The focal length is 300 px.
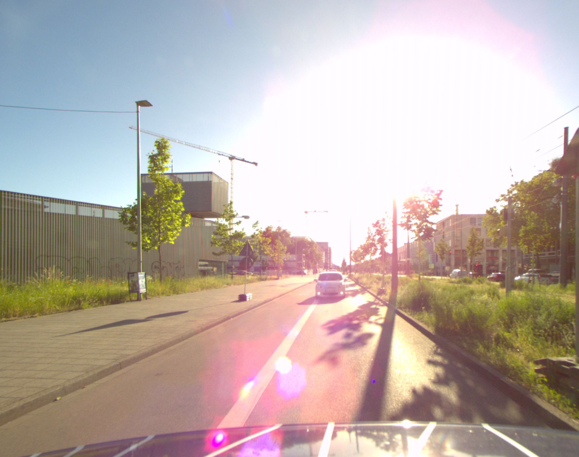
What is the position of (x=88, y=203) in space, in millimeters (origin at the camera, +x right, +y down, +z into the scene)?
(-13143, -1404, 22810)

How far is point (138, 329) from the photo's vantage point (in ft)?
28.0

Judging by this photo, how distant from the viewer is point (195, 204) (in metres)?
39.8

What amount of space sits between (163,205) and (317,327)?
14154mm

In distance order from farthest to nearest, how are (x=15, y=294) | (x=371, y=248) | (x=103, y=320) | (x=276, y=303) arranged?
(x=371, y=248), (x=276, y=303), (x=15, y=294), (x=103, y=320)

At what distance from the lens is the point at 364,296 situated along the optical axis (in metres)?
17.5

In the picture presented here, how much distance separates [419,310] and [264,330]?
5.36m

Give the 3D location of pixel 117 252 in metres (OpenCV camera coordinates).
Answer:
(-12.61, 1.98, 24.69)

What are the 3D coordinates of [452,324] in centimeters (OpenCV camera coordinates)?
(352, 204, 579)

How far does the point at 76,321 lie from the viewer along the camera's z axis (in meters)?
9.71

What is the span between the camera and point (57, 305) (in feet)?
36.5

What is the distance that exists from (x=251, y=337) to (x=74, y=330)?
4.64 metres

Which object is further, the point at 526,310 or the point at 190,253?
the point at 190,253

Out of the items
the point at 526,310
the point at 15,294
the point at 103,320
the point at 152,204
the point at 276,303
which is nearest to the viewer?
the point at 526,310

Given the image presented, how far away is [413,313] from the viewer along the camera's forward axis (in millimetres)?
9644

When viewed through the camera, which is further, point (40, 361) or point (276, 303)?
point (276, 303)

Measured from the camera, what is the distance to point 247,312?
1181 cm

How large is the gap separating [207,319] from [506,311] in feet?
28.5

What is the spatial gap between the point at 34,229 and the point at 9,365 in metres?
16.9

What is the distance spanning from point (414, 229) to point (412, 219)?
578 millimetres

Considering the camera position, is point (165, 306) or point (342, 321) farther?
point (165, 306)

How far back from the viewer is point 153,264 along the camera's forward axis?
93.3ft

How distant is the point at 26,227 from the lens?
746 inches
